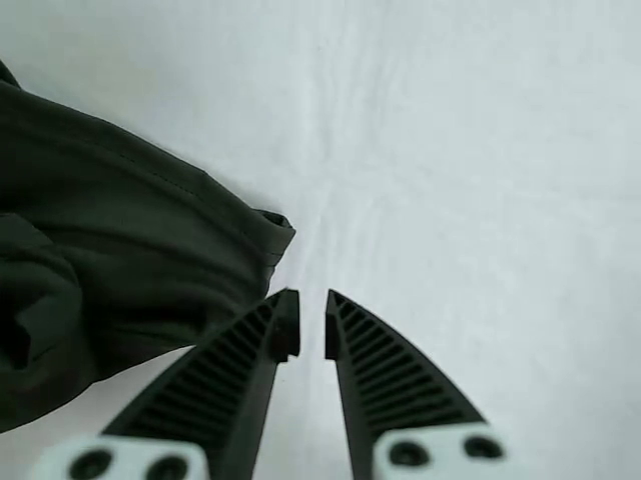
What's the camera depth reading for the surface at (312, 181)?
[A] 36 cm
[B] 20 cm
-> B
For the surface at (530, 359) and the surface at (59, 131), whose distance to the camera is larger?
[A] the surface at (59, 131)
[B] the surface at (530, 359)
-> B
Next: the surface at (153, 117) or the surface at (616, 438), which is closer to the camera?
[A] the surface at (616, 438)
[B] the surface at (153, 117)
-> B
